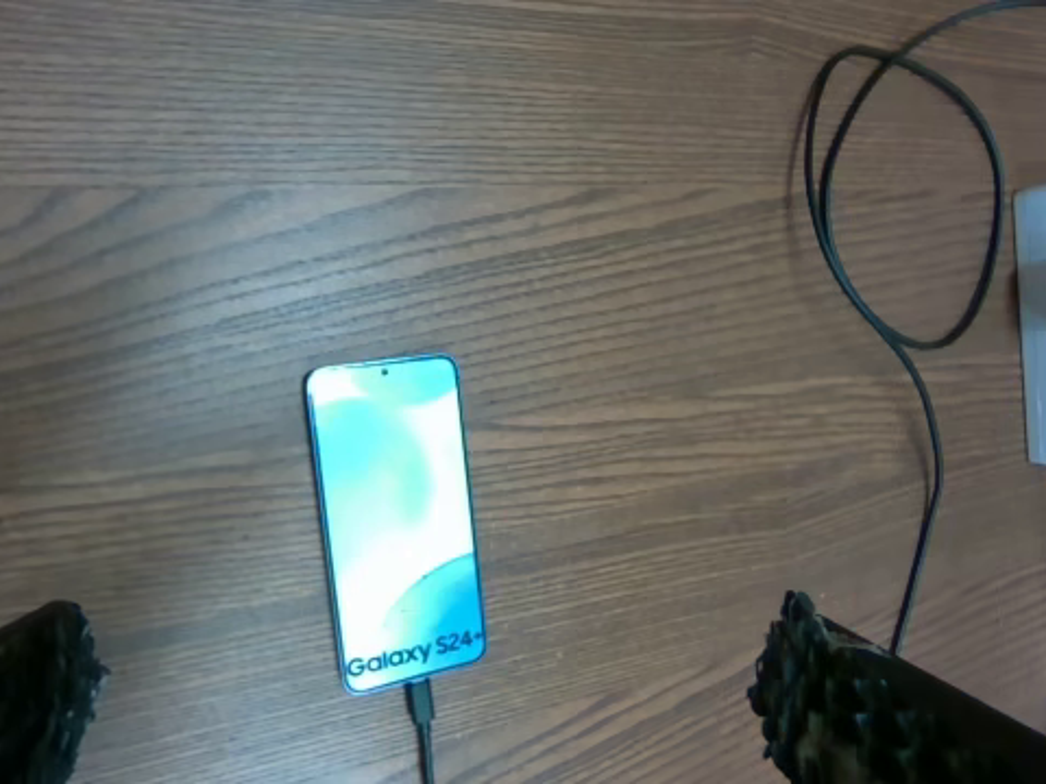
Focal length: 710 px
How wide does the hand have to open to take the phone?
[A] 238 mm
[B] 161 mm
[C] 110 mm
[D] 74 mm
[D] 74 mm
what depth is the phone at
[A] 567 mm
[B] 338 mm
[B] 338 mm
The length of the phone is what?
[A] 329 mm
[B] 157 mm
[B] 157 mm
